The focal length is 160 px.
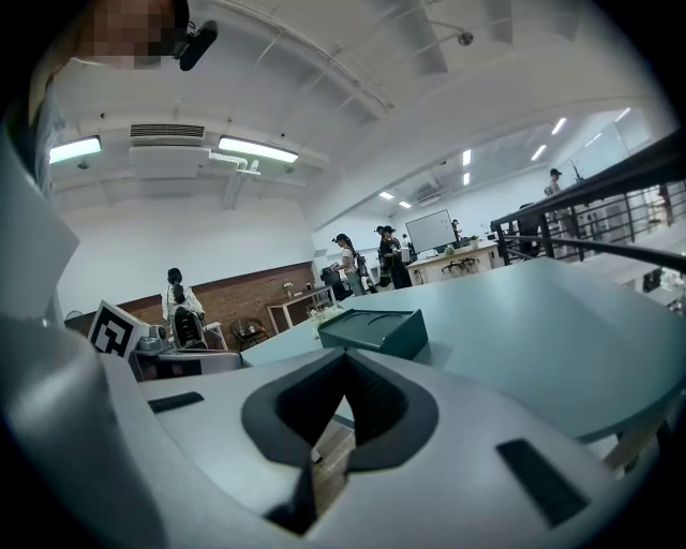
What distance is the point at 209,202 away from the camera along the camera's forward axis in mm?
2380

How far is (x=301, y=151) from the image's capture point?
2.46 metres

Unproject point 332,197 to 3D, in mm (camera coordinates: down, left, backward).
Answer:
(-1593, 259, -3317)

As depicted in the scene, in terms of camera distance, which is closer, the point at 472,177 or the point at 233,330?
the point at 233,330

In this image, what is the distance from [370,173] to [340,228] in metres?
2.26

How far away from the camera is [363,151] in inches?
103.05

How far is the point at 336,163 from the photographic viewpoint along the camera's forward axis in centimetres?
306.5

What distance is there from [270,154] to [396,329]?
2.66 meters

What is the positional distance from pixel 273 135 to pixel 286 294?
2960mm

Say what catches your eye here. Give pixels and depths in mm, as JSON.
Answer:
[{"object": "box", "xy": [373, 330], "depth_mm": 317}]

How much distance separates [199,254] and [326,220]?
2591mm

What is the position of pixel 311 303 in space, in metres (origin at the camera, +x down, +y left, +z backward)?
(0.756, 0.779, -3.691)

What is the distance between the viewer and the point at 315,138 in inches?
95.40

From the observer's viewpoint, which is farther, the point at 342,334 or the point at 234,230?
the point at 234,230

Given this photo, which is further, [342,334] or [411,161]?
[411,161]

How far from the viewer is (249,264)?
110.37 inches

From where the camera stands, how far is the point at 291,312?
3265 mm

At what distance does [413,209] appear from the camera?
579.3cm
